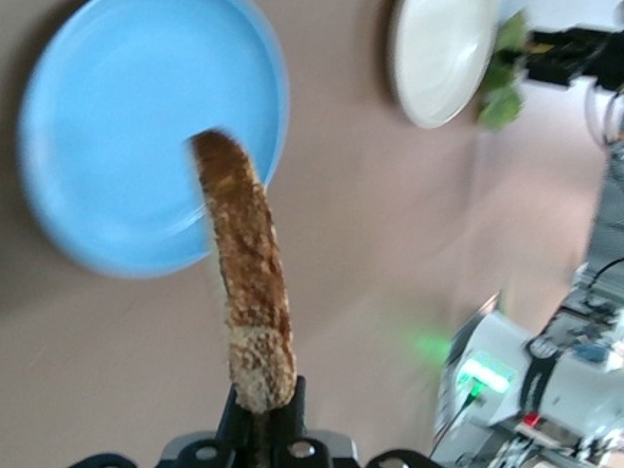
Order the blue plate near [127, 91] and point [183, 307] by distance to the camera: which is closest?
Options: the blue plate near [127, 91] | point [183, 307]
the blue plate near [127, 91]
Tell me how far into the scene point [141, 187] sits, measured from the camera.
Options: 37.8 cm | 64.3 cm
37.8 cm
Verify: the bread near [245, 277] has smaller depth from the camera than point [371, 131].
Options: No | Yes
Yes
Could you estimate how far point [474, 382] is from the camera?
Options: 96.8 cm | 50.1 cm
96.8 cm
